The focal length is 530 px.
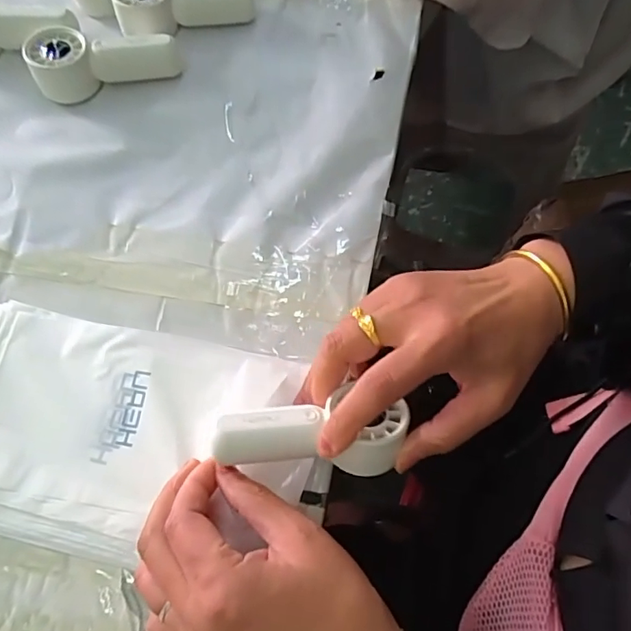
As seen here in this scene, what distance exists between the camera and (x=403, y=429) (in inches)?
11.26

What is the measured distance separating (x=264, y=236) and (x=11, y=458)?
0.709 feet

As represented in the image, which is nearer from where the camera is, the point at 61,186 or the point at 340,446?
the point at 340,446

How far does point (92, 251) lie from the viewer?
0.381 metres

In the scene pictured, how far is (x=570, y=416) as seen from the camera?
0.386 m

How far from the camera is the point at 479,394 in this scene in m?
0.284

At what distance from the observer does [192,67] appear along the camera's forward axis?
1.453 ft

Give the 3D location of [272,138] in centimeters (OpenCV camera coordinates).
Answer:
(-3.3, -13.7, 42.0)

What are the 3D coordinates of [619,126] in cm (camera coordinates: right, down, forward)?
(75.5, -46.7, 132.3)

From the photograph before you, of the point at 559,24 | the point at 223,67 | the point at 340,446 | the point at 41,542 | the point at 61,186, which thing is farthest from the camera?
the point at 559,24

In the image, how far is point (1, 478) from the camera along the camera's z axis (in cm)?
31.7

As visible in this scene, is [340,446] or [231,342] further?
[231,342]

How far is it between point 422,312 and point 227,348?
0.133m

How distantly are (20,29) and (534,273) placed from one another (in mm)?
436

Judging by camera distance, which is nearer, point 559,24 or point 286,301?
point 286,301

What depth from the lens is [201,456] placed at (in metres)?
0.318

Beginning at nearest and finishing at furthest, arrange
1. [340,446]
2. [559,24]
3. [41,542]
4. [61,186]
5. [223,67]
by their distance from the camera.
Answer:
1. [340,446]
2. [41,542]
3. [61,186]
4. [223,67]
5. [559,24]

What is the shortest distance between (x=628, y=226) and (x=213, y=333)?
0.272 m

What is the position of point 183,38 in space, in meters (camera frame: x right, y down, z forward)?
(-0.108, -0.228, 0.449)

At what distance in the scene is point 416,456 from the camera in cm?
28.8

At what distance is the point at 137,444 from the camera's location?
32.4 centimetres

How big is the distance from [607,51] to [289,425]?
1.896ft

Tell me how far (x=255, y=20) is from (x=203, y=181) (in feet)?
0.527
